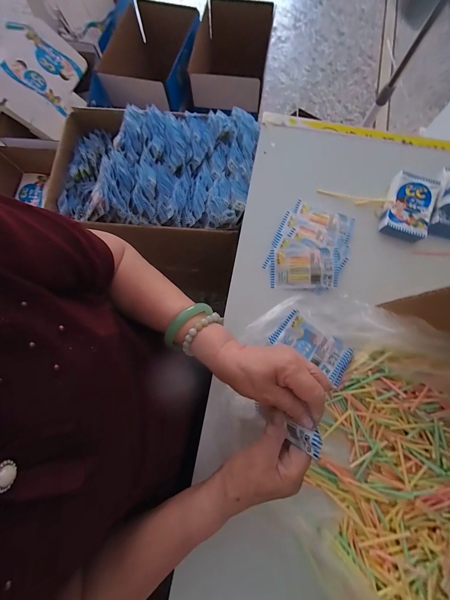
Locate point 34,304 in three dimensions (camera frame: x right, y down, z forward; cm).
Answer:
(-15.5, 0.4, 20.4)

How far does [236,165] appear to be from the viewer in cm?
54.5

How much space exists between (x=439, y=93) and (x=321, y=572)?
2.040 m

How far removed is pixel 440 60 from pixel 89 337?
6.915 ft

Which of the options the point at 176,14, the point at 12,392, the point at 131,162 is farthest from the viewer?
the point at 176,14

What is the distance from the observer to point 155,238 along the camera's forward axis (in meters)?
0.551

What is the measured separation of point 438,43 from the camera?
4.224ft

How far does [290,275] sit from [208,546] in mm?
841

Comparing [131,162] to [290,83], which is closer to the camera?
[131,162]

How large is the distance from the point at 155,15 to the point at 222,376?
3.863 ft

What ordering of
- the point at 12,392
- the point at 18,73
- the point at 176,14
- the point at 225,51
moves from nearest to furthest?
1. the point at 12,392
2. the point at 18,73
3. the point at 176,14
4. the point at 225,51

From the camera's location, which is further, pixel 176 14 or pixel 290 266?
pixel 176 14

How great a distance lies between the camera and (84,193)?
23.73 inches

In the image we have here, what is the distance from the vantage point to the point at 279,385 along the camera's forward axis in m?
0.258

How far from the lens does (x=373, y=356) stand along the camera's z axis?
1.263 feet

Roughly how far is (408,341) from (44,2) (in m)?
1.177

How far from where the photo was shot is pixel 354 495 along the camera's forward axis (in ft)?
1.137

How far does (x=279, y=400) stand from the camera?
10.18 inches

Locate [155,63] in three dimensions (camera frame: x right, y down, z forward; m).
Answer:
(-0.276, -0.942, 0.995)

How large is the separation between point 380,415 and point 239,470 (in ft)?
0.751

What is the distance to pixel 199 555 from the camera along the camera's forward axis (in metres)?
0.723

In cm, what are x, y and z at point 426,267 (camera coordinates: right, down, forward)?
(33.9, -5.5, 42.2)
